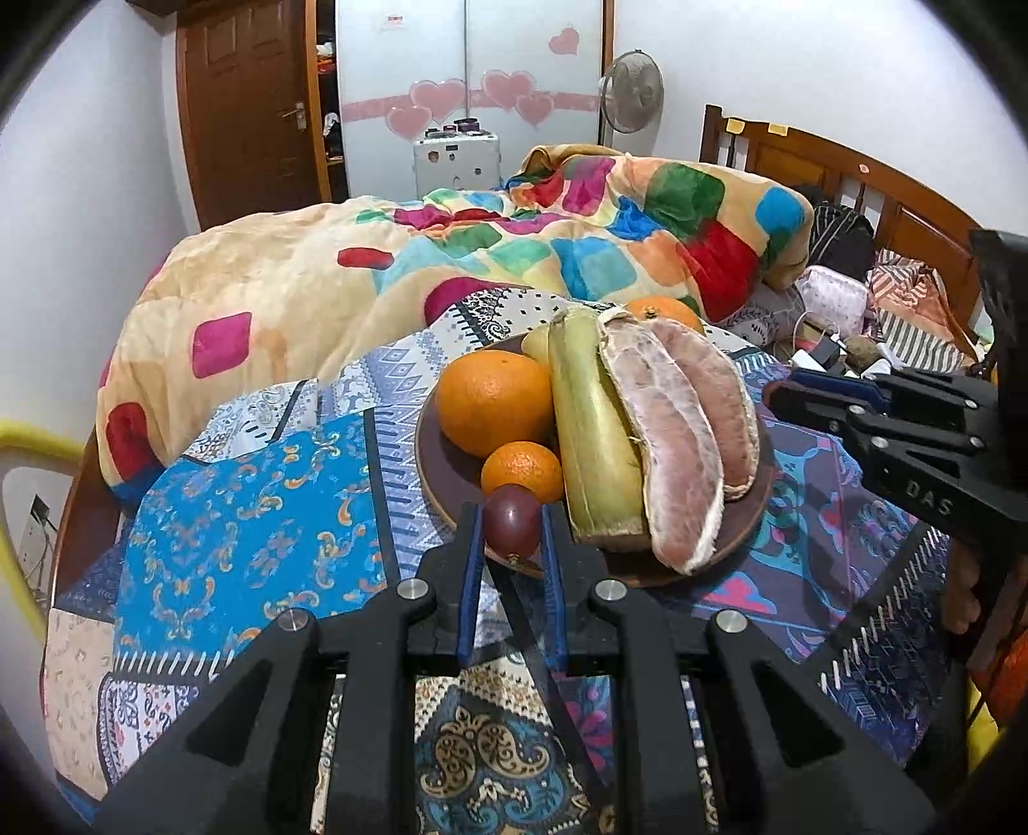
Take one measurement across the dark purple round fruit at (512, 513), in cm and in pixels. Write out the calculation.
Physical span ≈ 2.5 cm
Endpoints: (512, 484), (512, 557)
Apparent span = 557 - 484 = 73 px
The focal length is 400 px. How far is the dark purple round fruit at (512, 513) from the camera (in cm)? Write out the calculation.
Depth = focal length × physical span / apparent span = 400 × 2.5 / 73 = 13.7 cm
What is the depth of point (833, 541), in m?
0.158
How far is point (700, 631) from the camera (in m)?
0.064
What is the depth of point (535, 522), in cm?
12.8
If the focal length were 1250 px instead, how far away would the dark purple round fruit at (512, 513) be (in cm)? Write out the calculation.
Depth = focal length × physical span / apparent span = 1250 × 2.5 / 73 = 42.8 cm
